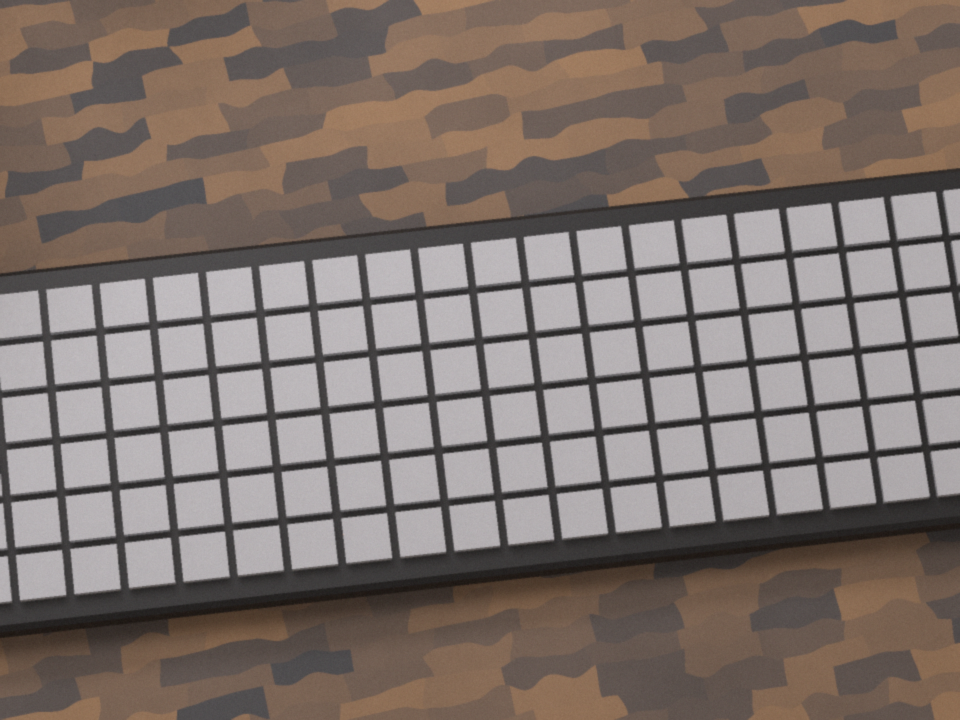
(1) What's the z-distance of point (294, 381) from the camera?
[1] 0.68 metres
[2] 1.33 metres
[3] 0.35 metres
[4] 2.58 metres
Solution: 2
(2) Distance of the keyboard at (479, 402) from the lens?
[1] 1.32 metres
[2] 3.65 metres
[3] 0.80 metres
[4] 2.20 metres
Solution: 1
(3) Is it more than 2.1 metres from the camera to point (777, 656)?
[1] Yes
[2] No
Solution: 2
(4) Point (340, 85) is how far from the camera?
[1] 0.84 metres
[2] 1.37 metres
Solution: 2
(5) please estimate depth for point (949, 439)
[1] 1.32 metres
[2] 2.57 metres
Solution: 1
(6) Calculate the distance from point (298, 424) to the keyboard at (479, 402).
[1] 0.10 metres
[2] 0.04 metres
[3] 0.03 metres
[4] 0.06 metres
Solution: 4
